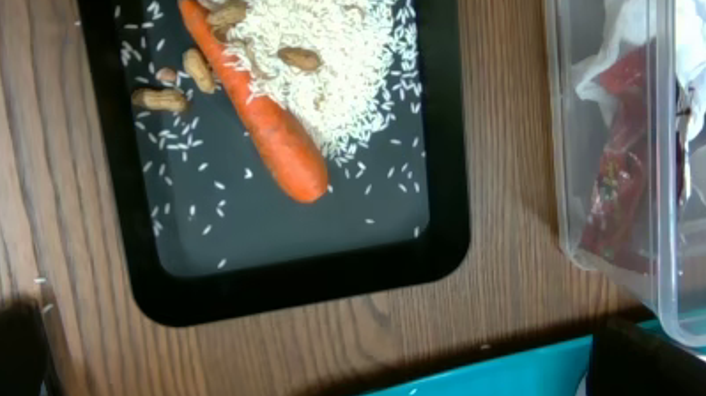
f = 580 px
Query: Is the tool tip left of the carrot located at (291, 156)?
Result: no
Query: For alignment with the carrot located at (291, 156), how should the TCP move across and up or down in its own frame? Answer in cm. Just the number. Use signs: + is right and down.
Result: -1.5, 7.4
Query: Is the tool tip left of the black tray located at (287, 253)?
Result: no
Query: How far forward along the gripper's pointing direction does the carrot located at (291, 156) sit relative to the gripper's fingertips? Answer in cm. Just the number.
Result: 20.4
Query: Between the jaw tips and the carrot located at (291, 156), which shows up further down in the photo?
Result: the jaw tips
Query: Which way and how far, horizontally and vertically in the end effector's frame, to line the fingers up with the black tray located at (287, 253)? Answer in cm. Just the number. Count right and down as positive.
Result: -1.9, 14.2
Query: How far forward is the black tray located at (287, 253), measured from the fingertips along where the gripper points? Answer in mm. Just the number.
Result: 209
